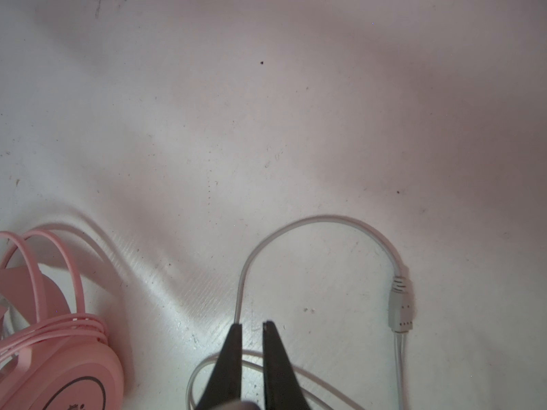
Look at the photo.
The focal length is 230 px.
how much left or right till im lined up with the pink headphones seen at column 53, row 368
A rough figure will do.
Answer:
0.15 m to the left or so.
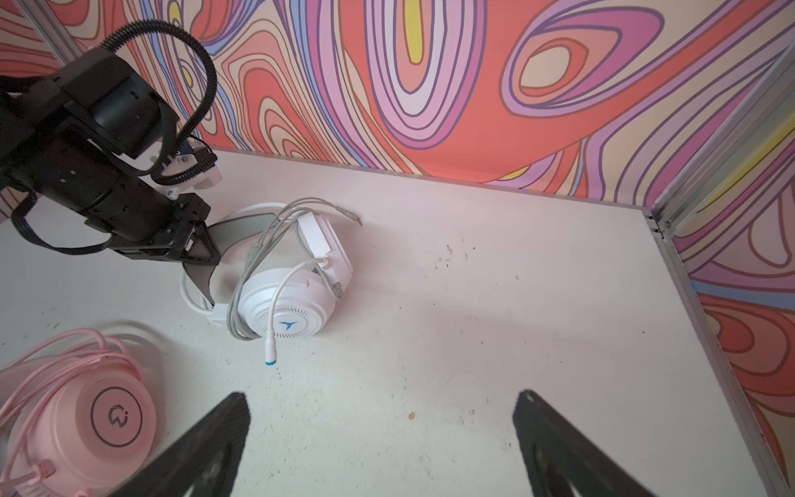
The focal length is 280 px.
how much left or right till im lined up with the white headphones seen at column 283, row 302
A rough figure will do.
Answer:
0.09 m to the left or so.
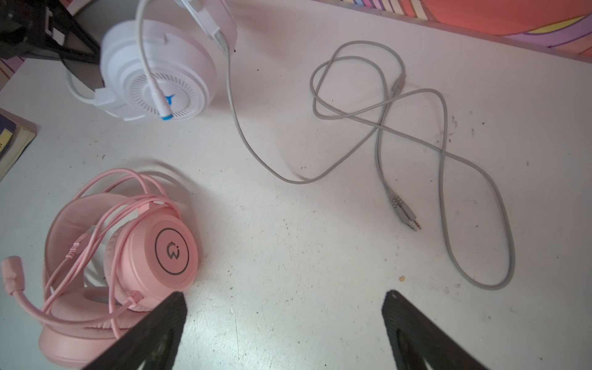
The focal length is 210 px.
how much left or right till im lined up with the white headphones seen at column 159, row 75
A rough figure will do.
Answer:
0.11 m to the left or so.
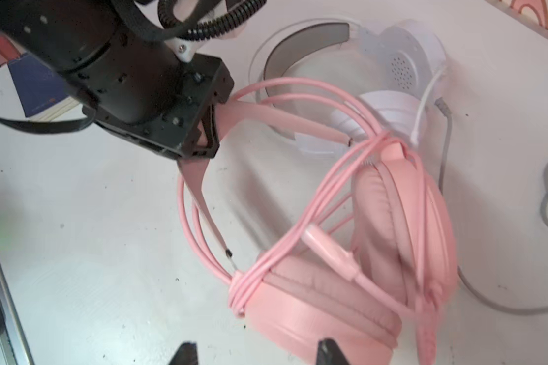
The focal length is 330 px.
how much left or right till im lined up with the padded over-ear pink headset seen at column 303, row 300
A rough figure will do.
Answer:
0.03 m to the right or so.
